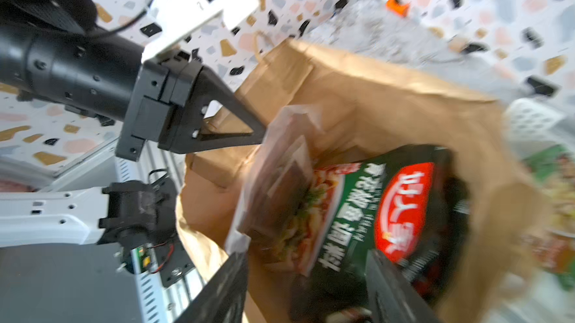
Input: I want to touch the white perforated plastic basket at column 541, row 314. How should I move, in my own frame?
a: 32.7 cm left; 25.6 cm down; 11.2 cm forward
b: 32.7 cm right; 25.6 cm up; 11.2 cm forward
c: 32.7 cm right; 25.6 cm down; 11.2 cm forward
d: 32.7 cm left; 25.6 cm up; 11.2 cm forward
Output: c
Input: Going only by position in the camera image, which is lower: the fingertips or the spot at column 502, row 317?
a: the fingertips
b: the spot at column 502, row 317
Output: b
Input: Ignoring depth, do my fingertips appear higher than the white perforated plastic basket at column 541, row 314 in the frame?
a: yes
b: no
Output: a
